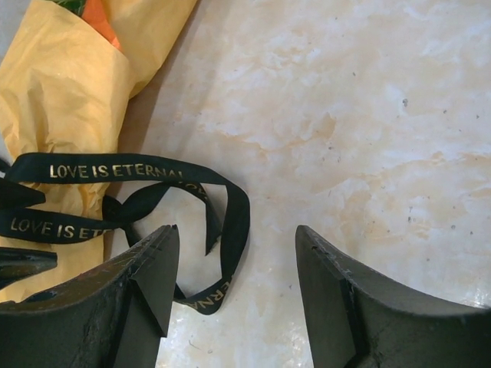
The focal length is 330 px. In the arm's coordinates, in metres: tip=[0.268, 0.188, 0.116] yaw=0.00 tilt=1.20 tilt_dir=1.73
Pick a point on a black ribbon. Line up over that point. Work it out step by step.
Black ribbon: at (34, 225)
Spot straight below the gripper: (290, 253)
Error right in the picture: about -0.183 m
Error up in the picture: about 0.020 m
Picture right, in the arm's axes = (cos(yaw), sin(yaw)) = (cos(0.00), sin(0.00)) = (1.000, 0.000)
Picture up, in the arm's axes = (-sin(yaw), cos(yaw)) = (0.000, 1.000)
Move = error right * picture right + error up * picture up = -0.183 * (1.000, 0.000) + 0.020 * (0.000, 1.000) = (-0.183, 0.020) m
Goal = tip + move = (0.268, 0.188) + (-0.183, 0.020) = (0.085, 0.208) m
Length of the move = sqrt((-0.183)^2 + 0.020^2) = 0.184 m
Lined up already (within 0.02 m)? 0.184 >= 0.02, so no
